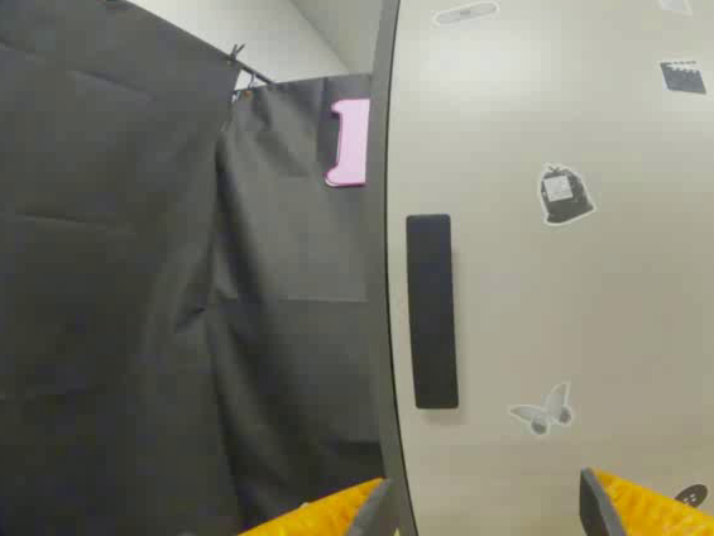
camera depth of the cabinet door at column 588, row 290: 26.1cm
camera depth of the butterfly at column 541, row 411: 27.0cm
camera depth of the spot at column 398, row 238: 30.2cm
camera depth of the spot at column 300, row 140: 120.7cm
